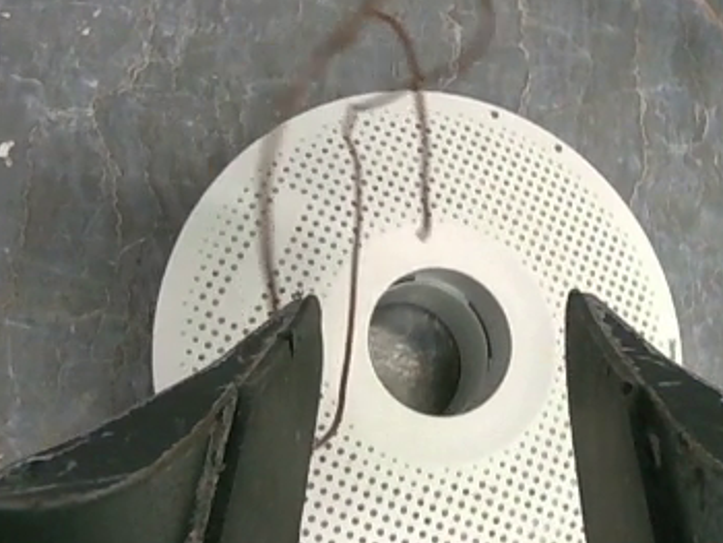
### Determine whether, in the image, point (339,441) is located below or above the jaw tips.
below

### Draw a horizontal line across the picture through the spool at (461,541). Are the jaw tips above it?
yes

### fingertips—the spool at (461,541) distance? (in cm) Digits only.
15.5

